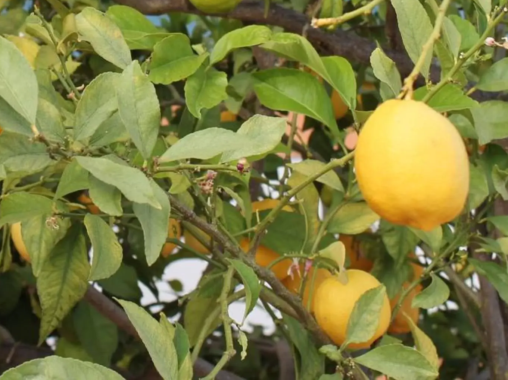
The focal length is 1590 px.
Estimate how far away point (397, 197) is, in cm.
100.3
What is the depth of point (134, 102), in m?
1.04
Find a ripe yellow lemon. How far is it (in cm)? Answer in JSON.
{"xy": [412, 164], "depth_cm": 99.3}
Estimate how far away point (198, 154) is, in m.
1.03
